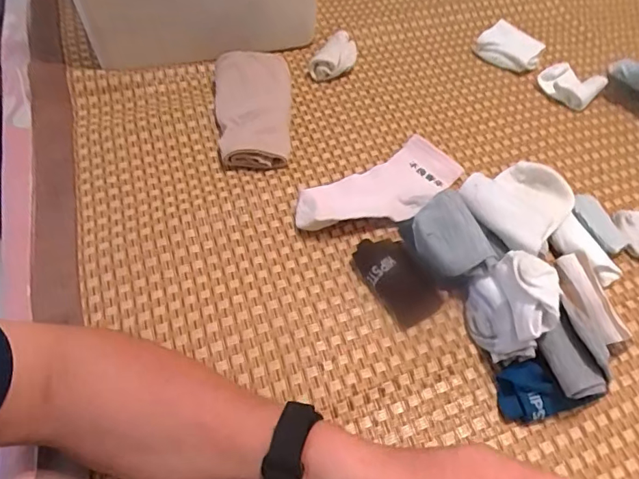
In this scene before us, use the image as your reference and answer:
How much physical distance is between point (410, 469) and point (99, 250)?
36.2cm

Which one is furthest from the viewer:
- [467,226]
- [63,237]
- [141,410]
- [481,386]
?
[63,237]

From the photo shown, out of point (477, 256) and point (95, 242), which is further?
point (95, 242)

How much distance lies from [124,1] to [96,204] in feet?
1.060

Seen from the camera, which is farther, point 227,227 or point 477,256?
point 227,227

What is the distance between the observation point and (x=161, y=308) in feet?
1.460

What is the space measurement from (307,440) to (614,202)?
1.518 feet

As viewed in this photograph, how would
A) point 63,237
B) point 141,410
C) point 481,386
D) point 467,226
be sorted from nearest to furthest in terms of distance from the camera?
point 141,410, point 481,386, point 467,226, point 63,237

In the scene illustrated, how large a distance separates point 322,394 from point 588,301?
255 millimetres

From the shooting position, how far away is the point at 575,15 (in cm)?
82.0

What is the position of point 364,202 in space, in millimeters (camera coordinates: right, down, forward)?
(48, -39, 499)

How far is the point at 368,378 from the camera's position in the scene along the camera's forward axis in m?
0.404

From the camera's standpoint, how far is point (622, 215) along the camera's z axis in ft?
1.738

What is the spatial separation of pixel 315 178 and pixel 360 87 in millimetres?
195

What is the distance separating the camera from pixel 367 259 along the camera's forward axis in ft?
1.549

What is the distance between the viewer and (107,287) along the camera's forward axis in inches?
17.99

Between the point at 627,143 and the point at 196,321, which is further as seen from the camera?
the point at 627,143

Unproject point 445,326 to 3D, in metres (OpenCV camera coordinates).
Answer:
(0.117, 0.081, 0.439)

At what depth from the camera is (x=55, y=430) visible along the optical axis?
12.91 inches

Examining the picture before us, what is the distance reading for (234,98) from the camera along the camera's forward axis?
60.6 centimetres

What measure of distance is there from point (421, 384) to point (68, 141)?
0.476 metres

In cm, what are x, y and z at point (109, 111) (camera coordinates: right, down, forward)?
(-27.3, -16.6, 60.9)

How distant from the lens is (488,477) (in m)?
0.284
